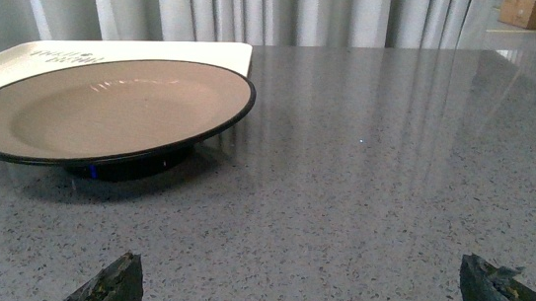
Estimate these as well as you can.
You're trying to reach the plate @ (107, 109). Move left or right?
I'd say left.
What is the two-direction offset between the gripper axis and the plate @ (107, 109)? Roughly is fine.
Move the gripper 16 centimetres left and 6 centimetres down.
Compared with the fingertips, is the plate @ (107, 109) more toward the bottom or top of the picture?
The plate @ (107, 109) is closer to the top edge than the fingertips.
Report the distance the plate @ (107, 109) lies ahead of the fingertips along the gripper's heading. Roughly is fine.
29 centimetres more.
